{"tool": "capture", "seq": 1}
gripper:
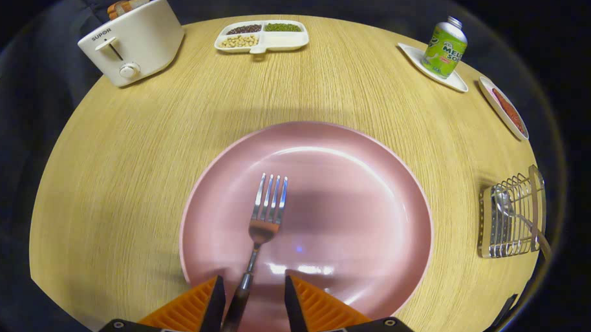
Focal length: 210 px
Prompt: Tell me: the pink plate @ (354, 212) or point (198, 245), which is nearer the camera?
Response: point (198, 245)

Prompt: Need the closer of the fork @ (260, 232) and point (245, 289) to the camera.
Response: point (245, 289)

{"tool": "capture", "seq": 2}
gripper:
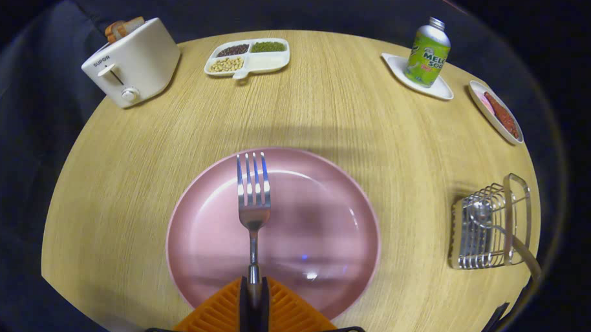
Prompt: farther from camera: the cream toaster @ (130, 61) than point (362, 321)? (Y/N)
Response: Y

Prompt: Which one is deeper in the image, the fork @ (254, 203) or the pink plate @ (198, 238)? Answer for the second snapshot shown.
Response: the pink plate

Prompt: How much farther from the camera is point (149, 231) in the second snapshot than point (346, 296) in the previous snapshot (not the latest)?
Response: 5.9 cm

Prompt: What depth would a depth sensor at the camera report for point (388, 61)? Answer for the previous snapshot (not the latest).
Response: 30.6 cm

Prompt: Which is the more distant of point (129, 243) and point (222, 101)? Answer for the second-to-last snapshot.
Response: point (222, 101)

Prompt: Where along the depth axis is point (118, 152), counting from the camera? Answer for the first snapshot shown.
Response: 21.0 cm

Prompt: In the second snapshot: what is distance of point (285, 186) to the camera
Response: 22.5 cm

